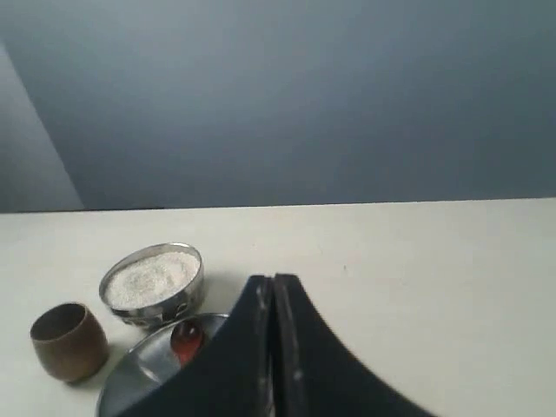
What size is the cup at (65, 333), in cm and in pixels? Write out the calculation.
True size ≈ 9.3 cm
Endpoints: (53, 309), (87, 378)
Apparent size = sqrt((87 - 53)^2 + (378 - 309)^2) = 77 px
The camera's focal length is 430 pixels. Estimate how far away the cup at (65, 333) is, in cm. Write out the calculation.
Depth = focal length * true size / apparent size = 430 * 9.3 / 77 = 51.9 cm
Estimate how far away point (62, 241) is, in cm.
84.7
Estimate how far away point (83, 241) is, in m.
0.83
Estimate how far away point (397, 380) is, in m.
0.45
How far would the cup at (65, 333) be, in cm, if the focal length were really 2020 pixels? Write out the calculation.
Depth = focal length * true size / apparent size = 2020 * 9.3 / 77 = 244.0 cm
